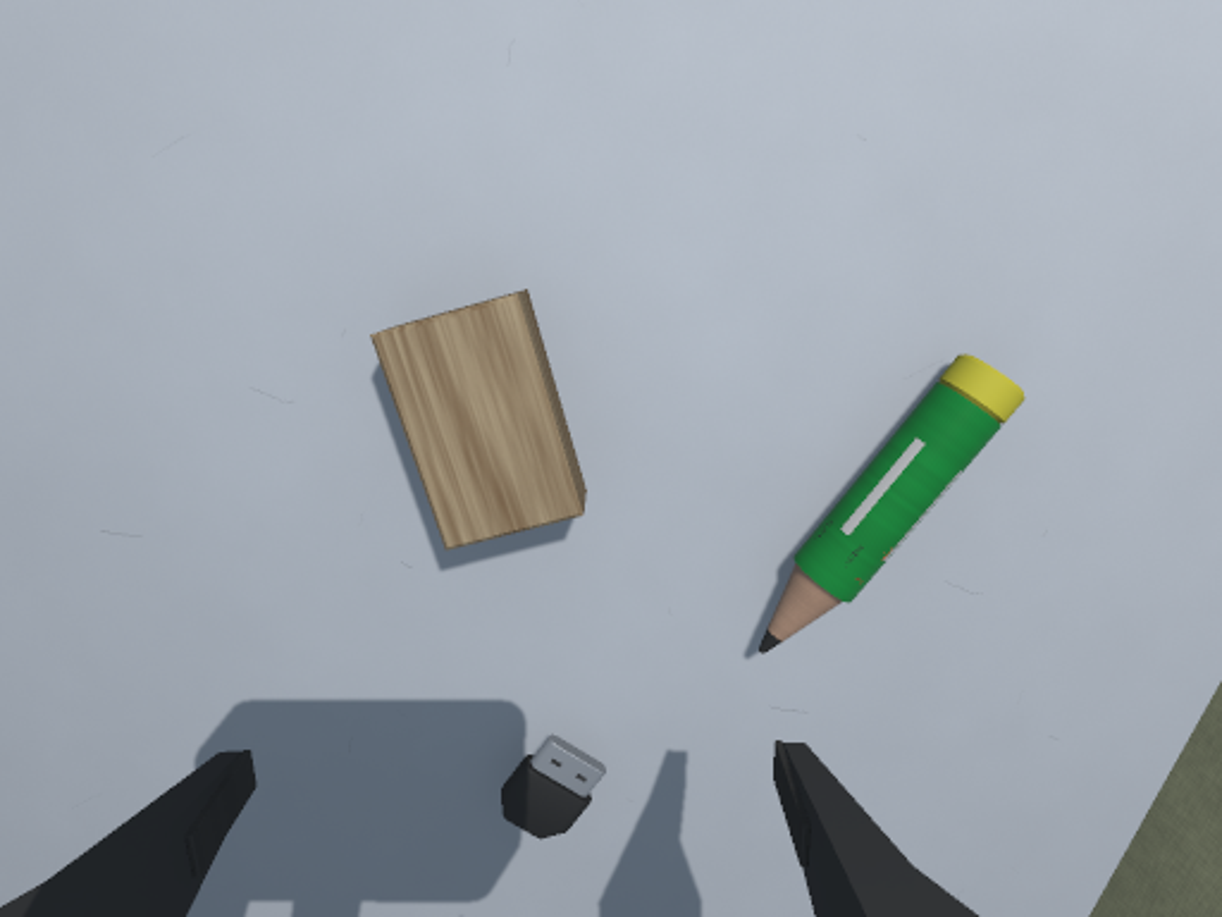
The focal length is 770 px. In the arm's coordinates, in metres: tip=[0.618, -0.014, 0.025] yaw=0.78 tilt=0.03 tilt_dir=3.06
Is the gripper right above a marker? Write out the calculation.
Marker: pixel (893, 493)
Spot straight below the gripper: (544, 612)
Offset right in the image ≈ 0.081 m
Offset up in the image ≈ 0.037 m
Image right, in the arm's axes = (cos(yaw), sin(yaw)) = (cos(0.78), sin(0.78)) = (0.711, 0.703)
Image up, in the arm's axes = (-sin(yaw), cos(yaw)) = (-0.703, 0.711)
Move = offset right × image right + offset up × image up = 0.081 × (0.711, 0.703) + 0.037 × (-0.703, 0.711) = (0.032, 0.083) m
Target = tip + move = (0.618, -0.014) + (0.032, 0.083) = (0.650, 0.069) m
Distance to move = √(0.032² + 0.083²) = 0.089 m
Lined up (within 0.02 m)? 0.089 ≥ 0.02, so no
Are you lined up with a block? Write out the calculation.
Block: pixel (483, 419)
Spot straight below the gripper: (544, 612)
Offset right in the image ≈ -0.009 m
Offset up in the image ≈ 0.055 m
Image right, in the arm's axes = (cos(yaw), sin(yaw)) = (cos(0.78), sin(0.78)) = (0.711, 0.703)
Image up, in the arm's axes = (-sin(yaw), cos(yaw)) = (-0.703, 0.711)
Move = offset right × image right + offset up × image up = -0.009 × (0.711, 0.703) + 0.055 × (-0.703, 0.711) = (-0.045, 0.033) m
Target = tip + move = (0.618, -0.014) + (-0.045, 0.033) = (0.573, 0.019) m
Distance to move = √((-0.045)² + 0.033²) = 0.056 m
Lined up (within 0.02 m)? 0.056 ≥ 0.02, so no
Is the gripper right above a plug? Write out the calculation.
Plug: pixel (550, 789)
Spot straight below the gripper: (544, 612)
Offset right in the image ≈ 0.001 m
Offset up in the image ≈ -0.047 m
Image right, in the arm's axes = (cos(yaw), sin(yaw)) = (cos(0.78), sin(0.78)) = (0.711, 0.703)
Image up, in the arm's axes = (-sin(yaw), cos(yaw)) = (-0.703, 0.711)
Move = offset right × image right + offset up × image up = 0.001 × (0.711, 0.703) + (-0.047) × (-0.703, 0.711) = (0.034, -0.033) m
Target = tip + move = (0.618, -0.014) + (0.034, -0.033) = (0.652, -0.047) m
Distance to move = √(0.034² + (-0.033)²) = 0.047 m
Lined up (within 0.02 m)? 0.047 ≥ 0.02, so no
